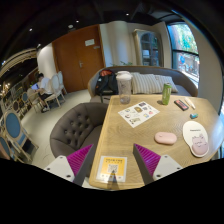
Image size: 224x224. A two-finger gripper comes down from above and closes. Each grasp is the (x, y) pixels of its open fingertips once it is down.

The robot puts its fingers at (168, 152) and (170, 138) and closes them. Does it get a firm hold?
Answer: No

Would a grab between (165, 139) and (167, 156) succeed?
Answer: No

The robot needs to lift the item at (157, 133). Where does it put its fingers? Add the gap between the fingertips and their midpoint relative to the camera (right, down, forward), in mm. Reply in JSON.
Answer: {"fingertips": [[164, 131], [165, 146]], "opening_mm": 86, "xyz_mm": [237, 120, 324]}

